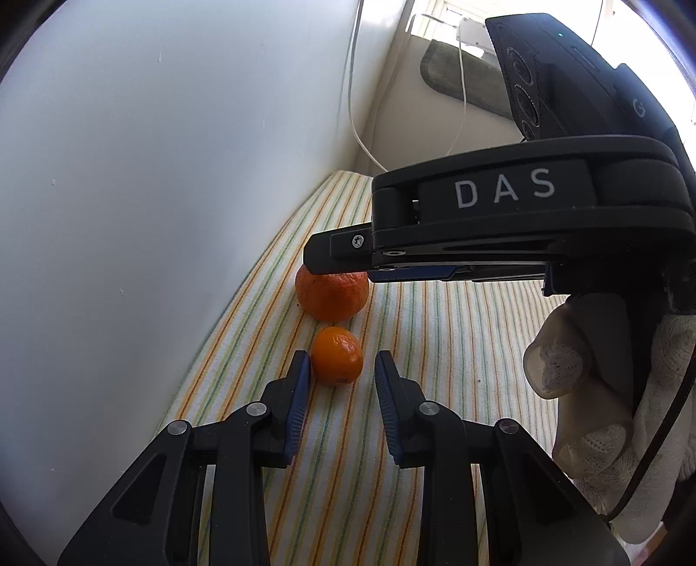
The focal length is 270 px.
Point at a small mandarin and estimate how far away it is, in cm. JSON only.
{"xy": [337, 356], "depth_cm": 11.4}
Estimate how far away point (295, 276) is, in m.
0.142
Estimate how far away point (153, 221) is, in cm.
6.3
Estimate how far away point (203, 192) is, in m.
0.083
